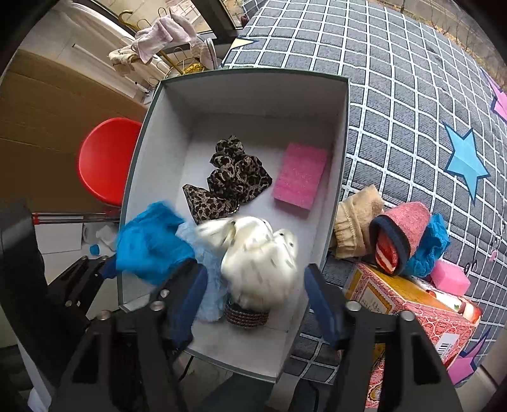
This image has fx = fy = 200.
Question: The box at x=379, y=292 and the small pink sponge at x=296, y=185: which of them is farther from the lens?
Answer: the small pink sponge

